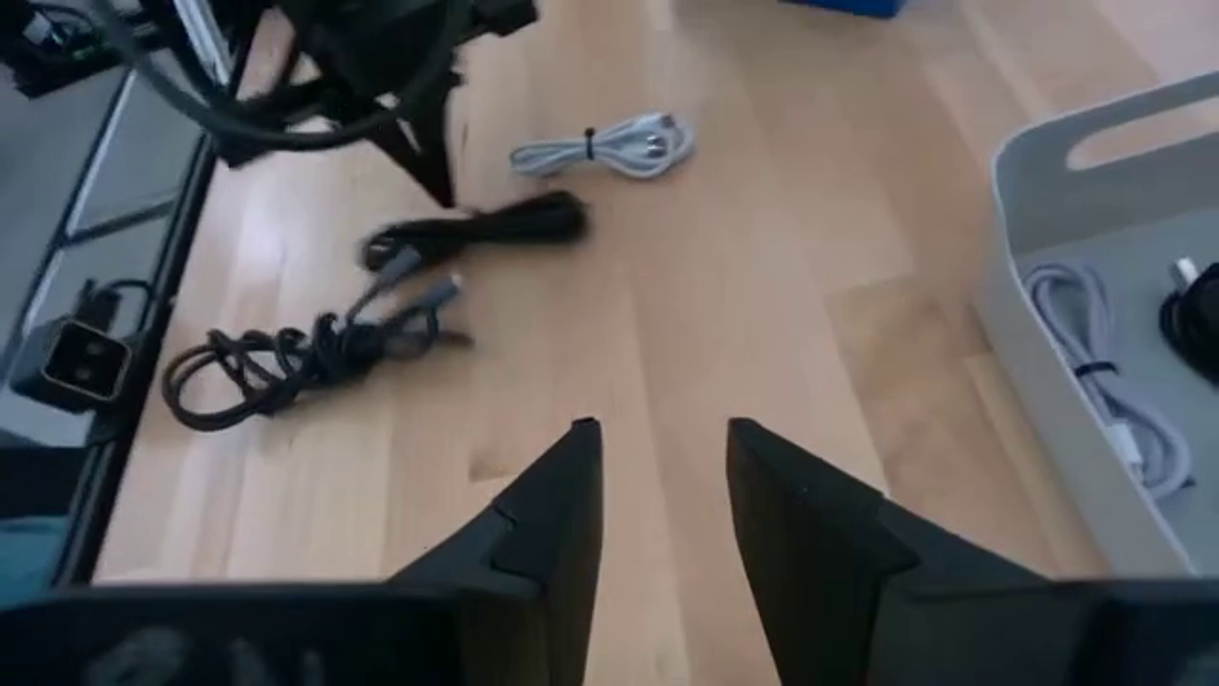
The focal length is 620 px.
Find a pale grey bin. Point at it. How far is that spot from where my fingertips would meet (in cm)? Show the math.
Where the fingertips would meet: at (668, 448), depth ~ 10.9 cm
Pale grey bin: at (1124, 216), depth ~ 26.2 cm
Forward = object depth - fingertip depth = 26.2 - 10.9 = 15.3 cm
Right of the fingertips ~ 21.0 cm
Down from the fingertips ~ -7.3 cm
Straight-line distance = sqrt(forward**2 + right**2 + down**2) = sqrt(15.3**2 + 21.0**2 + (-7.3)**2) = 27.0 cm
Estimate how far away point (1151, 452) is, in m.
0.215
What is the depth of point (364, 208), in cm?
42.3
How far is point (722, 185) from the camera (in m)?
0.344
